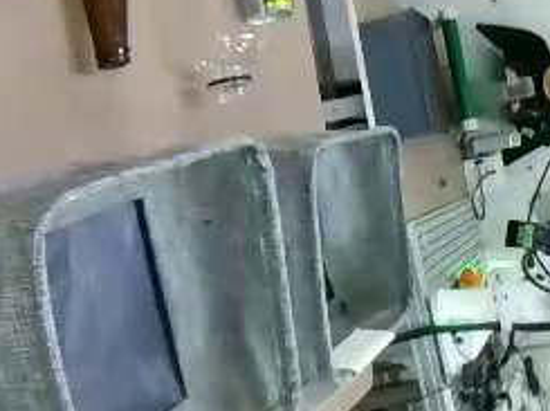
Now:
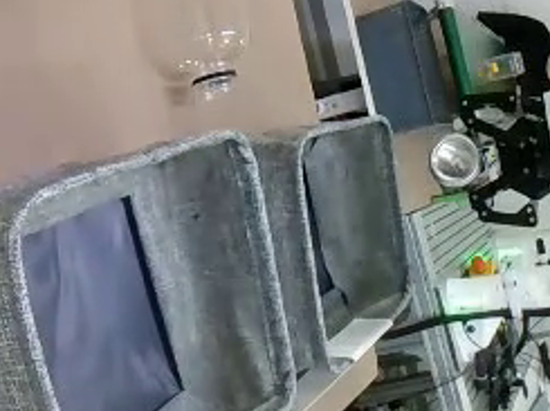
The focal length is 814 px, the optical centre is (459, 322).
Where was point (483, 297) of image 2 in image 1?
[474, 309]
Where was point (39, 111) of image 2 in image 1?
[54, 107]
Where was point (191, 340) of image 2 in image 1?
[197, 346]
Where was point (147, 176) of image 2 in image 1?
[163, 179]
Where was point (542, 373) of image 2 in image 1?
[526, 387]
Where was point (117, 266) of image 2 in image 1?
[127, 269]
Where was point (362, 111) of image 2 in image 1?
[361, 117]
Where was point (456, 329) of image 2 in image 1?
[445, 339]
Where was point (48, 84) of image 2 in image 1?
[64, 80]
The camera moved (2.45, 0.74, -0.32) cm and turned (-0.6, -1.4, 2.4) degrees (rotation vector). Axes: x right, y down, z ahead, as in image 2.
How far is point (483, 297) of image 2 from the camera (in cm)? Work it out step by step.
Match in image 1: (474, 309)
Lens distortion: small
Without the rotation = (474, 309) rotated by (0.6, 1.4, -2.4) degrees = (493, 299)
Disparity in x = 493 - 483 = 10 px
Pixels from centre = 493 - 459 = 34 px
Depth = (focal length * move right - pixels from centre * move ahead) / disparity = (814 * 2.45 - 34 * (-0.32)) / 10 = (1994.3 - (-10.88)) / 10 = 2005.18 / 10 = 200.5 cm
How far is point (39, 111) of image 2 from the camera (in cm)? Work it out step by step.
Match in image 1: (54, 107)
Lens distortion: too large to triangulate
Depth ≈ 51.2 cm
